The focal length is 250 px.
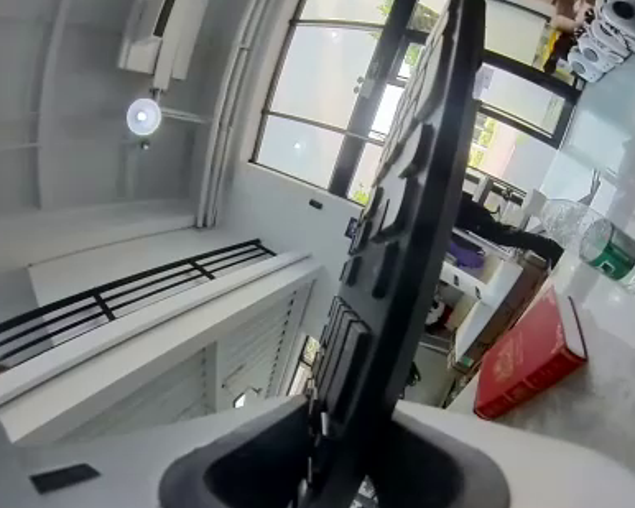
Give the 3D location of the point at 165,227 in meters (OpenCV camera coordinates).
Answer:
(-2.194, -0.407, 3.360)

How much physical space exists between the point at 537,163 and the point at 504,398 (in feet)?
11.434

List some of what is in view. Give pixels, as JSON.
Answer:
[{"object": "keyboard", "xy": [407, 242]}, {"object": "water bottle", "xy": [611, 252]}]

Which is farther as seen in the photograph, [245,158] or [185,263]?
[245,158]

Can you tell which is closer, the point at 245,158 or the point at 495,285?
the point at 495,285

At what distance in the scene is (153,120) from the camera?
219.0 cm

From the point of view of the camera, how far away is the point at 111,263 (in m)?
2.668

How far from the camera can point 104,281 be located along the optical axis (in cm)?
245.8

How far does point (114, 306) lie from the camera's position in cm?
248.2

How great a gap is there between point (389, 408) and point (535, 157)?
3733 millimetres

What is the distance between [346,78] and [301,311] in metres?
3.611

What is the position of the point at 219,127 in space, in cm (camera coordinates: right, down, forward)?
(-134.3, -173.9, 318.7)

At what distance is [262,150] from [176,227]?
185.0 centimetres

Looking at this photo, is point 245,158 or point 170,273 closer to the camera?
point 170,273

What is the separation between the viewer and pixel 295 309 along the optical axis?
13.417 ft

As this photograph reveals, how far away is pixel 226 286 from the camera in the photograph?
292.8 centimetres

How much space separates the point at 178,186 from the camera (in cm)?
339.9

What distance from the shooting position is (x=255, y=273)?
3310 mm
